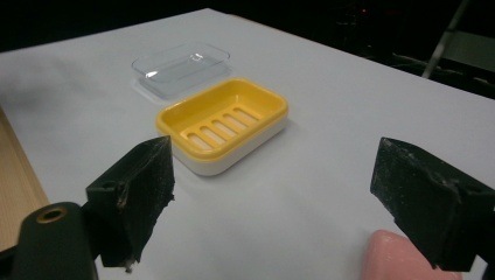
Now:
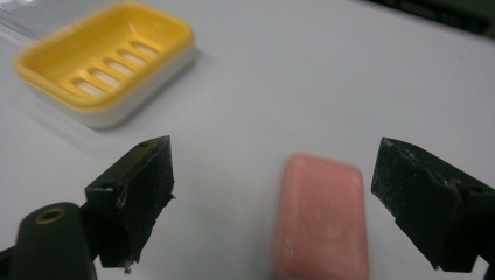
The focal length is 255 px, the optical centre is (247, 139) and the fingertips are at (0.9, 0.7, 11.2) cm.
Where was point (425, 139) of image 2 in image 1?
out of view
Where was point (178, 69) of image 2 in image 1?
[271, 135]
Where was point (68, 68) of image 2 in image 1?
[187, 124]
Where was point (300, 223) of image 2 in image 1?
out of view
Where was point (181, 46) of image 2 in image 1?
[276, 116]
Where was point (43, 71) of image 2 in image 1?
[171, 125]
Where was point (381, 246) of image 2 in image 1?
out of view
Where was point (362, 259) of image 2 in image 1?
out of view
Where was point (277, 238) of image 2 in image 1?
out of view
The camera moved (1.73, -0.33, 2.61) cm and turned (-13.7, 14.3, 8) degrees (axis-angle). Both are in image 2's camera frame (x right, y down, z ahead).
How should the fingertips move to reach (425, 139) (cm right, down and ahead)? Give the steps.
In image 1: out of view, so can't triangulate
Depth ≈ 23.7 cm
Right of the camera ≈ 16.8 cm
Down from the camera ≈ 0.0 cm
Offset = (right, down, depth) - fingertips = (16.8, 0.0, 23.7) - (0.9, 0.7, 11.2) = (15.9, -0.7, 12.5) cm
Is that point where the fingertips would close? no
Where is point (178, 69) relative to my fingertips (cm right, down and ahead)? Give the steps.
In image 1: (271, 135)
Lens distortion: small
Without the rotation = (271, 135) rotated by (13.7, -14.3, -8) degrees = (201, 73)
Disparity in x = 201 - 178 = 23 px
Pixels from centre = 201 - 247 = -46 px
Depth = (focal length × move right - pixels from centre × move ahead) / disparity = (255 × 1.73 - (-46) × 2.61) / 23 = (441.15 - (-120.06)) / 23 = 561.21 / 23 = 24.4 cm
Right of the camera = (x - centre x) × depth / focal length = (178 - 247) × 24.4 / 255 = -6.6 cm
Down from the camera = (y - centre y) × depth / focal length = (69 - 139) × 24.4 / 255 = -6.7 cm
Offset = (right, down, depth) - fingertips = (-6.6, -6.7, 24.4) - (0.9, 0.7, 11.2) = (-7.5, -7.4, 13.2) cm
Is that point where the fingertips would close? no
